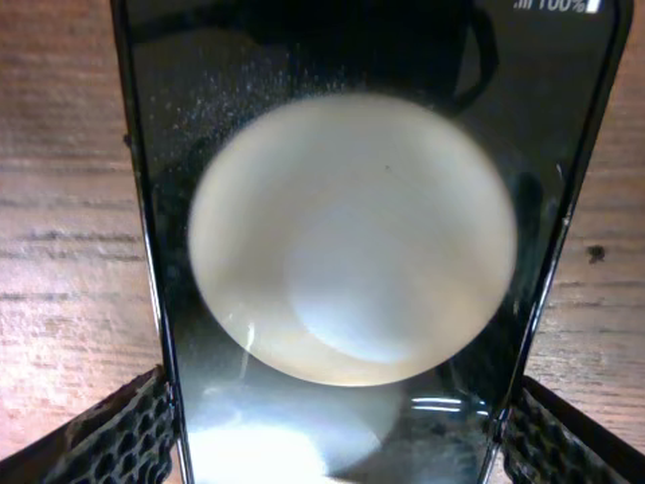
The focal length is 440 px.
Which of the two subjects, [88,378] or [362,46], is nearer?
[362,46]

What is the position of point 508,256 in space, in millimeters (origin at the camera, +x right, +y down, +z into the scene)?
(34, 3, 77)

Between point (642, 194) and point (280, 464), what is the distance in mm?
92

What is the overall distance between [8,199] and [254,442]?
0.224 feet

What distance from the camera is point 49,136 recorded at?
0.08 metres

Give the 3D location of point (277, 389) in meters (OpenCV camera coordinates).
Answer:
(-0.009, 0.030, 0.090)

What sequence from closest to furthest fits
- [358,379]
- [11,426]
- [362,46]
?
[362,46]
[358,379]
[11,426]

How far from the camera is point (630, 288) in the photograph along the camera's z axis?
85 millimetres

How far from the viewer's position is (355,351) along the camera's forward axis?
3.23 inches

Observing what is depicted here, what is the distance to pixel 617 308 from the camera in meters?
0.09

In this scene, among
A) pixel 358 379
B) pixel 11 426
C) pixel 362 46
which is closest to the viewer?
pixel 362 46

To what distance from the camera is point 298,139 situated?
0.07 metres

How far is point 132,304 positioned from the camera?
0.09 metres

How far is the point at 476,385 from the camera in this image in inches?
3.50

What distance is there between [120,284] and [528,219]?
8.0cm

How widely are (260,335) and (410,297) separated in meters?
0.03

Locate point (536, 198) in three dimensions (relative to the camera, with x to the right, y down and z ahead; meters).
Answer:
(0.038, -0.008, 0.076)

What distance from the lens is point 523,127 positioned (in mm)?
70

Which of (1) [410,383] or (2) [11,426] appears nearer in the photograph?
(1) [410,383]

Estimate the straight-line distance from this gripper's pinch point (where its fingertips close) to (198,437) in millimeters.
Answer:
33

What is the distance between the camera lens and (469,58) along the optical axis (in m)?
0.07

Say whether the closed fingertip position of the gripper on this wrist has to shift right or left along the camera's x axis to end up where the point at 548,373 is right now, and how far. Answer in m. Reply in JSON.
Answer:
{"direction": "right", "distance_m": 0.046}

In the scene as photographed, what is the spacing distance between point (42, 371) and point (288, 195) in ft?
0.24

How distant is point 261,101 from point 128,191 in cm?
3.1

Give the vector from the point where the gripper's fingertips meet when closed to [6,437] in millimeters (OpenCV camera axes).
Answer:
(-83, 14, 16)
